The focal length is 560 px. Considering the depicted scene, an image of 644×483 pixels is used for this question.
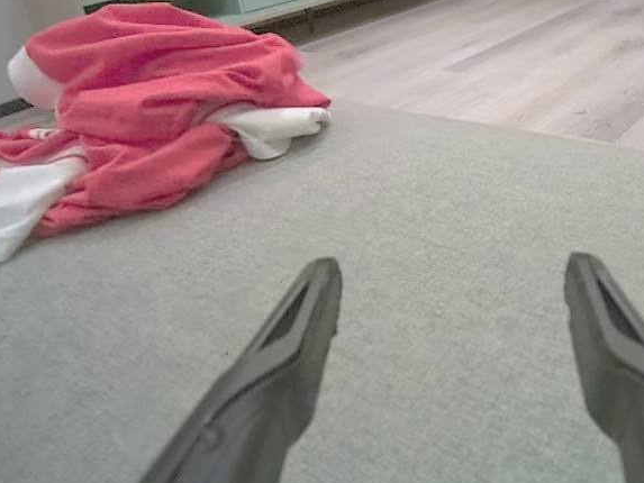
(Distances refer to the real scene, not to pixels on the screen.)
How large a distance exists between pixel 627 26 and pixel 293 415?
232.0 cm

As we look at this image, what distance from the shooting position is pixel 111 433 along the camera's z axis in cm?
23.8

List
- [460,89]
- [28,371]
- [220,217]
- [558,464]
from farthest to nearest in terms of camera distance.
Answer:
[460,89]
[220,217]
[28,371]
[558,464]

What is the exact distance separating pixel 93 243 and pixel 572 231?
28.2 centimetres

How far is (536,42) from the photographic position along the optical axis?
190.1cm

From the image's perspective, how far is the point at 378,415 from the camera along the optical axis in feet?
0.67

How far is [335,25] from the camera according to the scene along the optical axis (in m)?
2.59

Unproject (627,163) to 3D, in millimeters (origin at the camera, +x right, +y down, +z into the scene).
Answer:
(202, -52, 337)

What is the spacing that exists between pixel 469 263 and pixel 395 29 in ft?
7.56

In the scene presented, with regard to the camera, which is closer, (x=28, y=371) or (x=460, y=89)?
(x=28, y=371)

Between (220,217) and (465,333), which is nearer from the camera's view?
(465,333)

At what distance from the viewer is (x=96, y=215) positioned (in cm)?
38.4

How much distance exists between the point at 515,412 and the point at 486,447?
0.02 meters

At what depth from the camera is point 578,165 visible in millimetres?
341

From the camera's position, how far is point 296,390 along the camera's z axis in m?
0.08

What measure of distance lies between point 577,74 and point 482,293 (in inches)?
61.85

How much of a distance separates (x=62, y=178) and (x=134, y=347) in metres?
0.17

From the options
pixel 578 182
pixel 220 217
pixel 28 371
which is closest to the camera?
pixel 28 371

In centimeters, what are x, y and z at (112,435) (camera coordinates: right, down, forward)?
(-7.9, 7.5, 23.7)

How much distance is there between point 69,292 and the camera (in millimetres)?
331

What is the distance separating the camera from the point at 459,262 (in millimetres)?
264

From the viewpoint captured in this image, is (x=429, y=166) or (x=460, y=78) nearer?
(x=429, y=166)

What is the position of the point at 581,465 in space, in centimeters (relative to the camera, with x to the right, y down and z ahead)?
(8.1, 7.1, 16.3)
